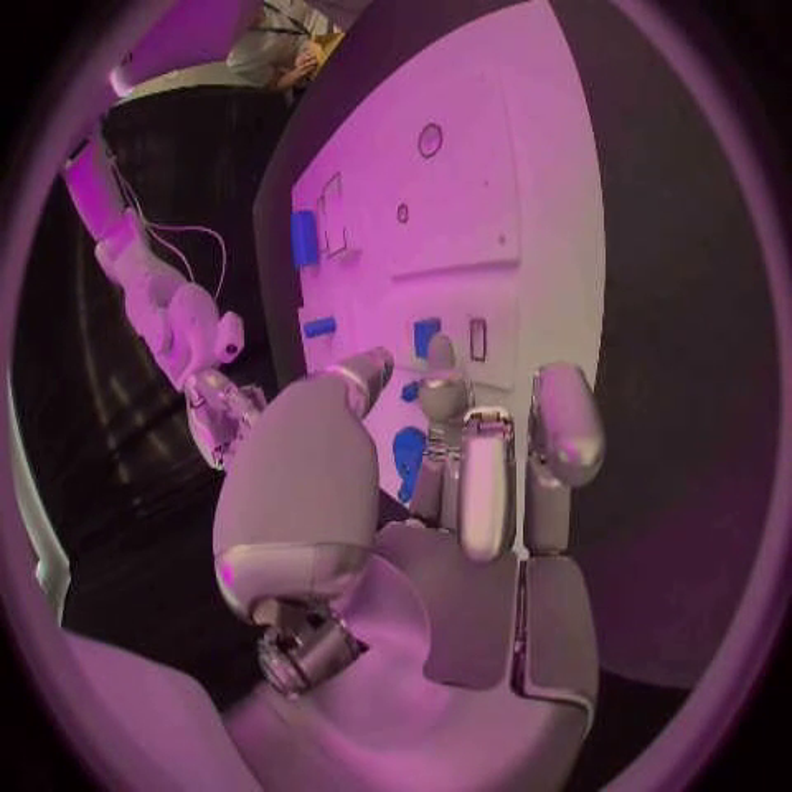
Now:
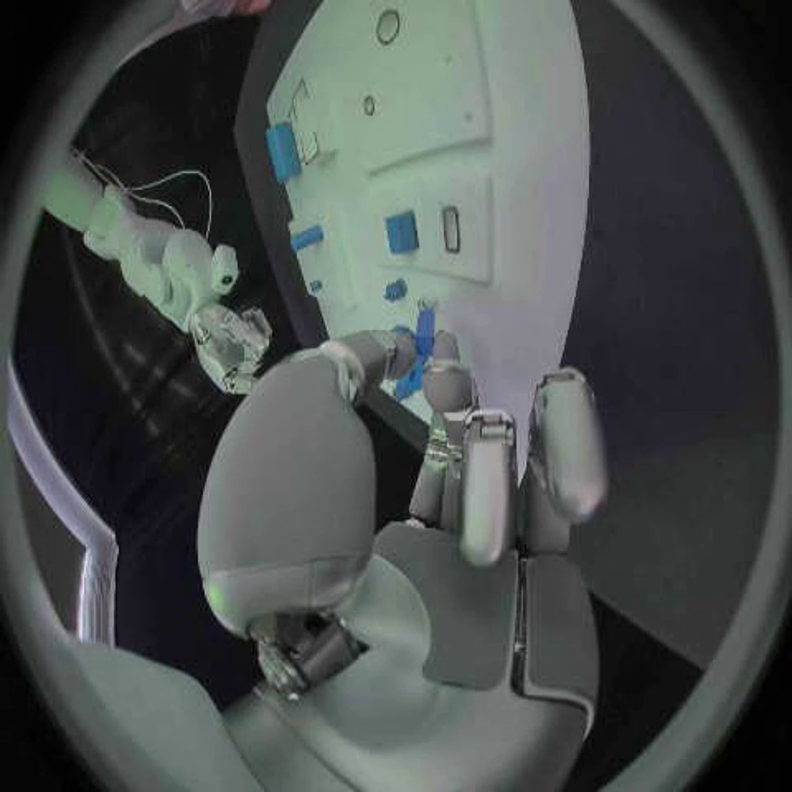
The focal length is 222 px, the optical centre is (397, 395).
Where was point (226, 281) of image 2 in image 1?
[230, 350]
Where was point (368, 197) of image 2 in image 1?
[392, 300]
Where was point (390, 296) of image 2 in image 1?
[406, 396]
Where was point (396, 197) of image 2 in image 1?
[422, 303]
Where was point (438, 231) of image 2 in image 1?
[464, 340]
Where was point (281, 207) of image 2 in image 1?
[293, 292]
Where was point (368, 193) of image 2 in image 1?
[392, 296]
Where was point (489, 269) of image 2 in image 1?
[512, 378]
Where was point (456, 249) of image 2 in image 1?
[481, 358]
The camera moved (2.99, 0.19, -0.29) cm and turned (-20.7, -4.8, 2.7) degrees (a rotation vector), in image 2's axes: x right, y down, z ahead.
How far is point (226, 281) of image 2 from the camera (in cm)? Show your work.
In image 1: (230, 350)
Lens distortion: too large to triangulate
Estimated depth ≈ 25.6 cm
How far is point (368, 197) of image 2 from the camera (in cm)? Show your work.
In image 1: (392, 300)
Lens distortion: too large to triangulate
Estimated depth ≈ 16.3 cm
